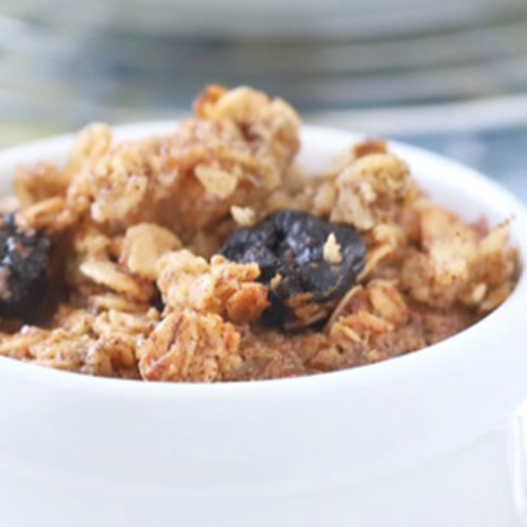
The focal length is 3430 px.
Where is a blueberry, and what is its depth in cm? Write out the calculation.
Pixel: (300, 263)
Edges: (228, 237), (355, 282)
Size in pixels = √((355 − 228)² + (282 − 237)²) = 135 px
True size ≈ 1.8 cm
Depth = focal length × true size ÷ size in pixels = 3430 × 1.8 ÷ 135 = 45.7 cm
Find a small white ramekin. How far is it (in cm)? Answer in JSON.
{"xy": [201, 494], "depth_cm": 43.1}
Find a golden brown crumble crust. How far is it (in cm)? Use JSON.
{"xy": [203, 293], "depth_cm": 44.7}
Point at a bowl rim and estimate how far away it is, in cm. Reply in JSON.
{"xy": [210, 390], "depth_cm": 42.6}
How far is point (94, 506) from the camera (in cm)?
43.6
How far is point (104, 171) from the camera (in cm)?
47.5
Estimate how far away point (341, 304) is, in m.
0.456
